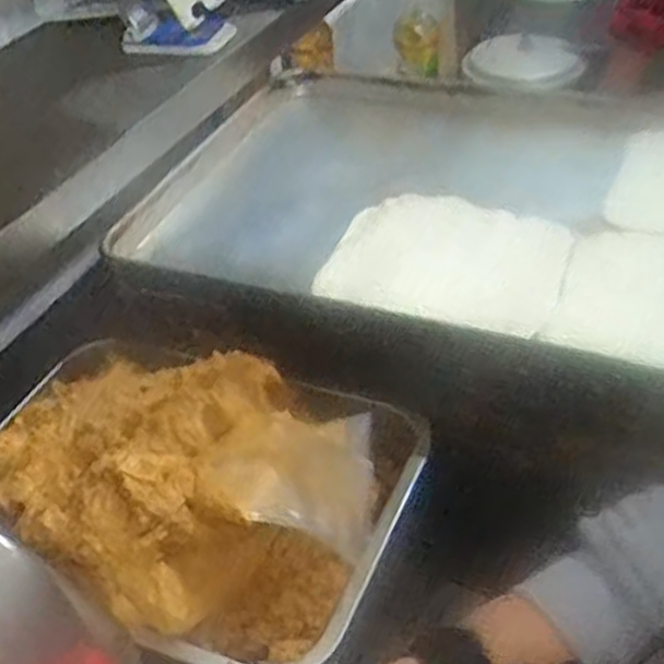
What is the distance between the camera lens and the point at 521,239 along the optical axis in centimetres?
73.6

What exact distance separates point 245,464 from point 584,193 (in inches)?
22.92

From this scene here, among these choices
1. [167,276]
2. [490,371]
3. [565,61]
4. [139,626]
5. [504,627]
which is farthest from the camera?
[565,61]

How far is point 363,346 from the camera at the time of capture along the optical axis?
640 millimetres

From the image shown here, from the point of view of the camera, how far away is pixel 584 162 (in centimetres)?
92.4

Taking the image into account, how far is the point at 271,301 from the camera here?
653 millimetres

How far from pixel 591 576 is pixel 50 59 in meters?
0.69

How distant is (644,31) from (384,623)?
1.51 metres

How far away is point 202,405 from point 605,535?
1.075 ft

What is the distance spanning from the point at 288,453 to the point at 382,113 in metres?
0.52

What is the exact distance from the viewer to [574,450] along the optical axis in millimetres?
625

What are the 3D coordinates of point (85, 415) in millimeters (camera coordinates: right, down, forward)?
(-187, 64, 628)

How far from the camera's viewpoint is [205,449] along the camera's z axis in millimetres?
595

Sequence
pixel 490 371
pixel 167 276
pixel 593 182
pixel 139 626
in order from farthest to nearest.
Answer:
pixel 593 182 > pixel 167 276 > pixel 490 371 > pixel 139 626

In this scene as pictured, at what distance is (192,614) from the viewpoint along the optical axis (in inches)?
20.63

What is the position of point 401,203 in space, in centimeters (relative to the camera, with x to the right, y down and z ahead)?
(6.4, -11.6, 76.5)

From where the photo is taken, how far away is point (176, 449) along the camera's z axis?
0.59 metres

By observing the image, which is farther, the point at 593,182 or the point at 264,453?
the point at 593,182

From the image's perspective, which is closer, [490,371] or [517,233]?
[490,371]

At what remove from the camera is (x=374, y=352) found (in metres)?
0.64

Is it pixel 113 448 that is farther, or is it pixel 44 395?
pixel 44 395

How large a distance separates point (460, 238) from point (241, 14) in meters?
0.43

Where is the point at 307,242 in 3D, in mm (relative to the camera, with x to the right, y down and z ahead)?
(-23, -84, 796)
